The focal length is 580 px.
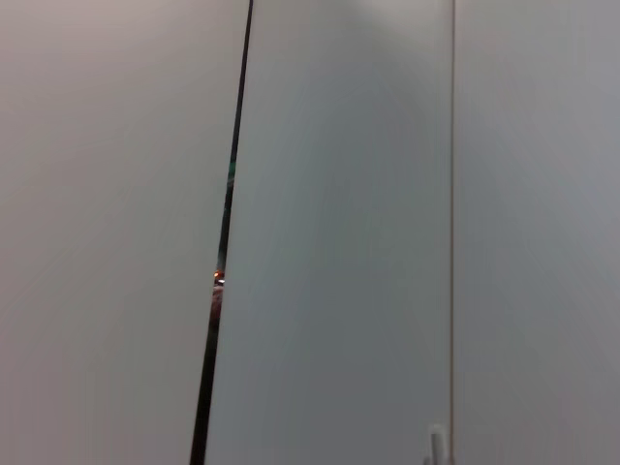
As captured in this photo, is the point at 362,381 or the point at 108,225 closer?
the point at 362,381

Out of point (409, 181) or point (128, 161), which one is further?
point (128, 161)

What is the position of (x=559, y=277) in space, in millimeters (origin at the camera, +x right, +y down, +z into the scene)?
(180, 32, 439)

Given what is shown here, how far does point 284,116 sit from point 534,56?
0.38m

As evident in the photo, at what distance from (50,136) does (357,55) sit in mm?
381

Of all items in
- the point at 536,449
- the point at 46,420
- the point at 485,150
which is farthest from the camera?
the point at 46,420

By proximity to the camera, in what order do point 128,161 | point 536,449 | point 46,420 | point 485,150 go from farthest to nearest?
point 128,161
point 46,420
point 485,150
point 536,449

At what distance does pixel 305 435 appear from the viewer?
62.7 centimetres

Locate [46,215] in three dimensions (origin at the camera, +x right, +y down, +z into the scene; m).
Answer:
(-0.319, -0.022, 0.699)

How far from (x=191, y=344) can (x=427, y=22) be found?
0.50 meters

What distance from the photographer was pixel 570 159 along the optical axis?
45.1 cm

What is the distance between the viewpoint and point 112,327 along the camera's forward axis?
73.2 centimetres

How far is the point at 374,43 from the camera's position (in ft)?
2.19

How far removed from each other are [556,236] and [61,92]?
1.962 feet

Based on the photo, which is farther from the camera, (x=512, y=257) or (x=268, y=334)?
(x=268, y=334)

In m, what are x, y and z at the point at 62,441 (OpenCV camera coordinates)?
(-0.291, 0.237, 0.677)

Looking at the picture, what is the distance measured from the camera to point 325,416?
0.61 meters

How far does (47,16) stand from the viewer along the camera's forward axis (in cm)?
73.2

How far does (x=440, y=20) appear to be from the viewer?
0.59m

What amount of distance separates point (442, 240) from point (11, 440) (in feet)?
1.67

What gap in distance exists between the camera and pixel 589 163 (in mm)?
438

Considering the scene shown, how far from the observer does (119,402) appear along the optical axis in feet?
2.38

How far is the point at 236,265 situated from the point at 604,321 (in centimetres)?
51.4
